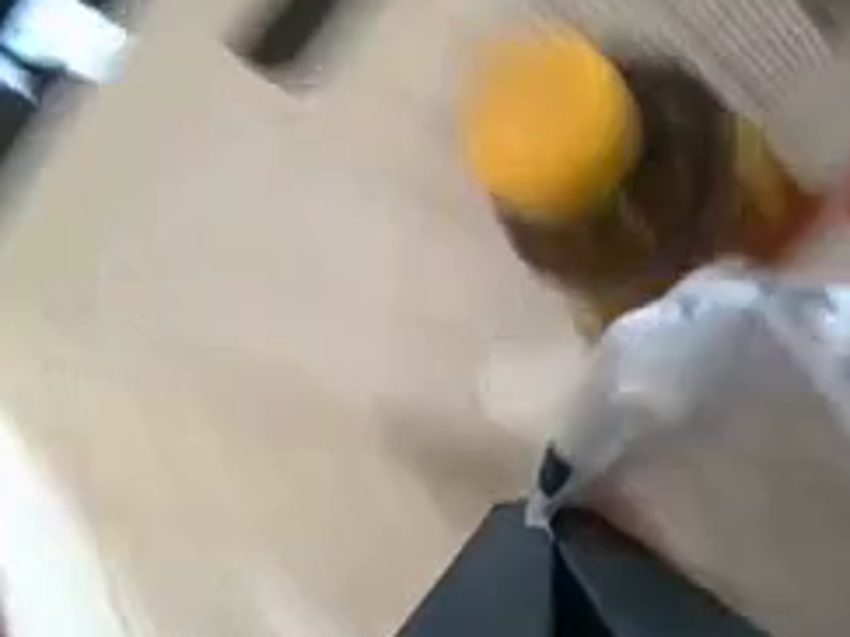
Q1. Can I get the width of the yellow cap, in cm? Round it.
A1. Approx. 5 cm.

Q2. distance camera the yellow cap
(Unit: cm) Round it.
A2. Approx. 30 cm.

